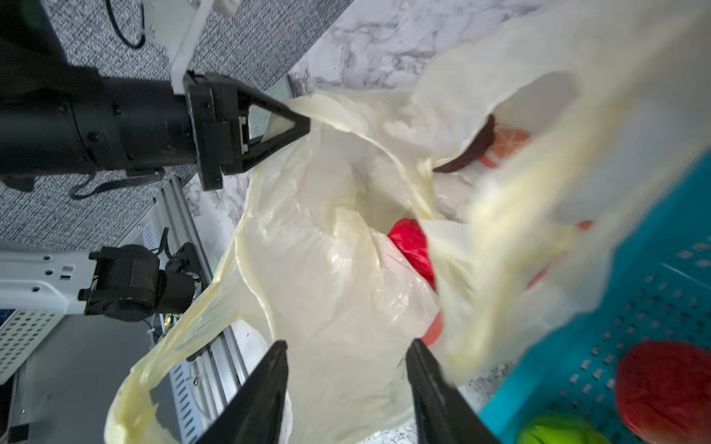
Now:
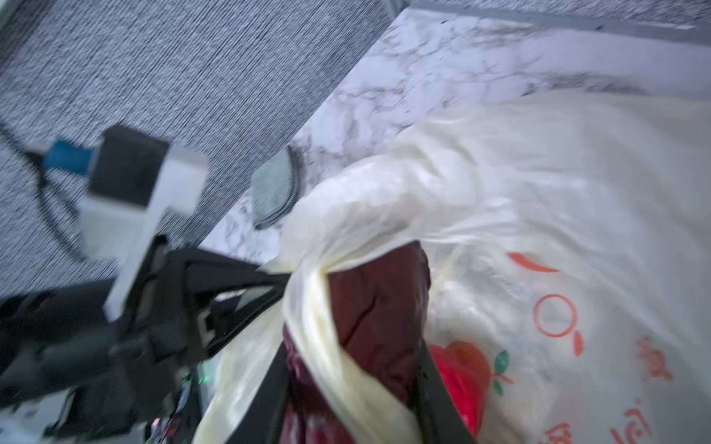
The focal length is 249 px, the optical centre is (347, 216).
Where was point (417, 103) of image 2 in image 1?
[410, 35]
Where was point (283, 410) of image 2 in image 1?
on the gripper
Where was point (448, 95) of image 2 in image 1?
[437, 26]
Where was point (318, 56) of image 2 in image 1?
out of view
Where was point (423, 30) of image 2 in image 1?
out of view
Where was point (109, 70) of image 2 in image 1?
out of view
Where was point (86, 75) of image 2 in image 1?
out of view
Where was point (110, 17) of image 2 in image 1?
out of view
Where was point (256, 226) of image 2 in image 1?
hidden
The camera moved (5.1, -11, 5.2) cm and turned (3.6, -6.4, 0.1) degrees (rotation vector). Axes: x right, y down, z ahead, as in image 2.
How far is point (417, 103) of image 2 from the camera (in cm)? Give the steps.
Match in image 1: (410, 35)
Lens distortion: small, but non-square pixels can throw off triangulation
Depth by eye ≈ 41.2 cm
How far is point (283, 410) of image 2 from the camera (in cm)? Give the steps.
Match in image 1: it moves with the camera, so can't triangulate
Depth by eye ≈ 7.0 cm
